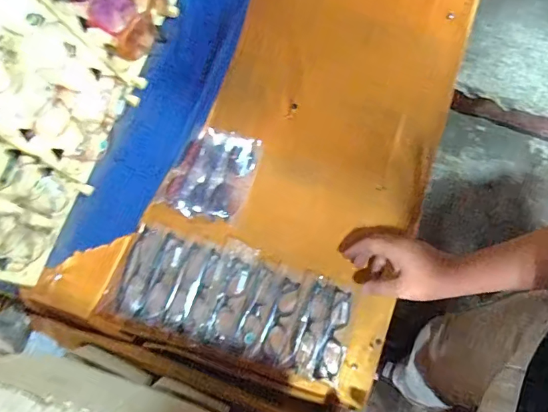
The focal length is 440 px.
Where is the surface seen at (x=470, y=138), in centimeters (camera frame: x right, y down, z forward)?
(65.6, -22.5, 148.9)

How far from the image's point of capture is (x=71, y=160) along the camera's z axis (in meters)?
0.63

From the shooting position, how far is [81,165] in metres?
0.65

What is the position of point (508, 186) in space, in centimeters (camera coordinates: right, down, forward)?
(76.1, -6.2, 144.1)

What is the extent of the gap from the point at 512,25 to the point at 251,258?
129.4 cm

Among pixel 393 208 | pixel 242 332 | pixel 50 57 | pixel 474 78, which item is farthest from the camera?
pixel 474 78

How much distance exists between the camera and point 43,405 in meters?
0.35

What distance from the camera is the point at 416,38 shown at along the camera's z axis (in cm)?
83.8

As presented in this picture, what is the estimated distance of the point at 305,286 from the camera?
0.68 m

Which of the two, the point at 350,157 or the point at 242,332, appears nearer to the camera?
the point at 242,332

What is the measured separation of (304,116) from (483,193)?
912 millimetres

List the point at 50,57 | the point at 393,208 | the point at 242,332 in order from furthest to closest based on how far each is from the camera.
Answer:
the point at 393,208
the point at 242,332
the point at 50,57

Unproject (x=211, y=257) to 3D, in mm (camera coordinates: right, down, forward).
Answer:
(-97, 80, 690)

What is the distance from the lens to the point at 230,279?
26.87 inches

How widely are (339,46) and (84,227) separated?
1.751 ft

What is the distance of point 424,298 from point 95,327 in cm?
46.3

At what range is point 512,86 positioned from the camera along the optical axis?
4.623 ft

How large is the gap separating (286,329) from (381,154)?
34.2 cm

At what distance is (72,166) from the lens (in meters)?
0.64

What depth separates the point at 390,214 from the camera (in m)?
0.74

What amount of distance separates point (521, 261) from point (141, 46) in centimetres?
62.3

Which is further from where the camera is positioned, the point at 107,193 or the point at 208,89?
the point at 208,89

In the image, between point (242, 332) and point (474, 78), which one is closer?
point (242, 332)
